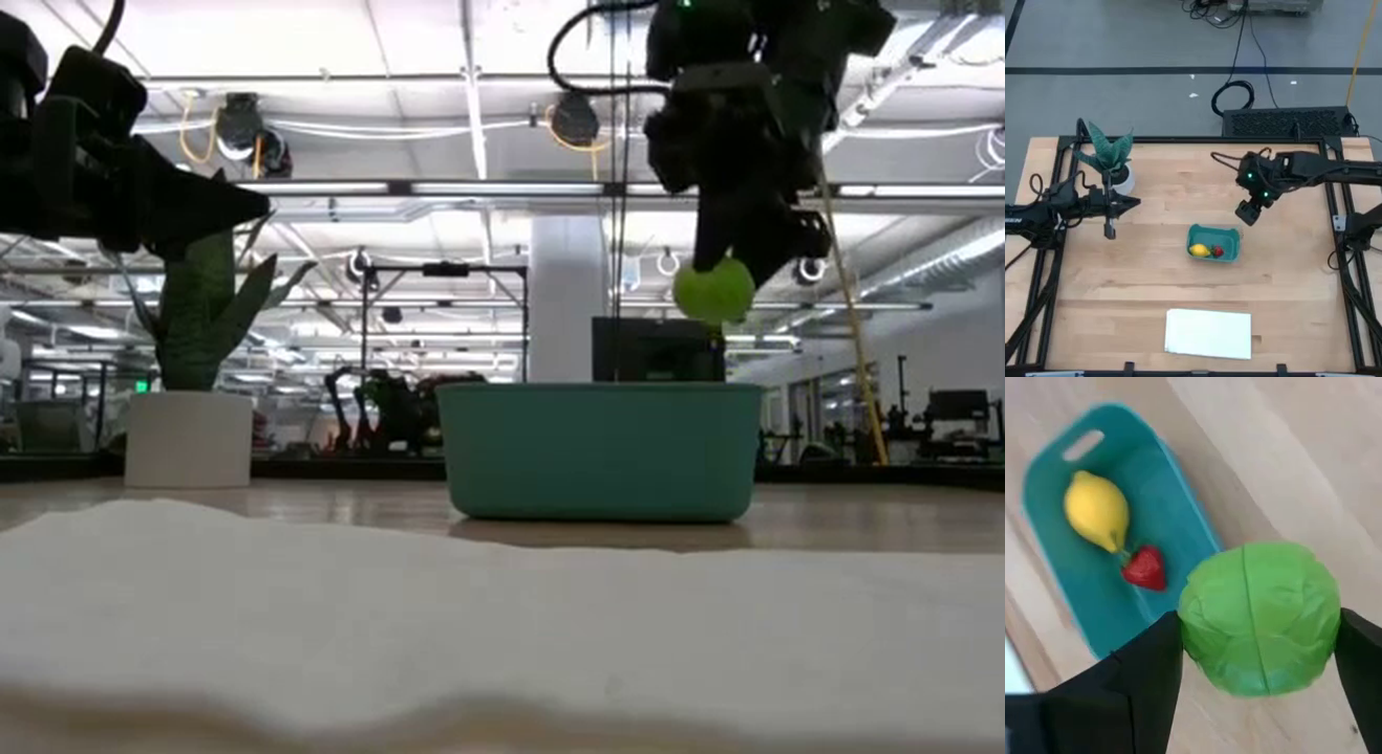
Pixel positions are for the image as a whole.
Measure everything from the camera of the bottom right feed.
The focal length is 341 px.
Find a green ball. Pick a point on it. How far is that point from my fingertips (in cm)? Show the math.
Where the fingertips would meet: at (1256, 623), depth: about 10.9 cm
Green ball: at (1259, 630), depth: about 8.5 cm
Ahead = object depth - fingertip depth = 8.5 - 10.9 = -2.4 cm
Right of the fingertips: about -0.2 cm
Down from the fingertips: about -0.3 cm
Straight-line distance = sqrt(ahead^2 + right^2 + down^2) = sqrt((-2.4)^2 + (-0.2)^2 + (-0.3)^2) = 2.4 cm
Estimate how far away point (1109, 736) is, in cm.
5.3
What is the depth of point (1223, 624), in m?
0.087
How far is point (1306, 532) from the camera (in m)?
0.221
